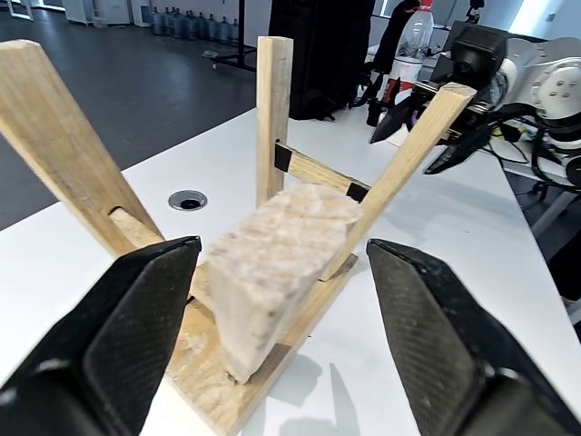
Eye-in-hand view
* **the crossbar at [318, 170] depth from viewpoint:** 264 mm
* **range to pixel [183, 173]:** 487 mm
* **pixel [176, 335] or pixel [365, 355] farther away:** pixel [365, 355]
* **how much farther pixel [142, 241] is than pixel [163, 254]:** 78 mm
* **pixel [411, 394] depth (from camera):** 71 mm
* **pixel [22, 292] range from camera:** 272 mm
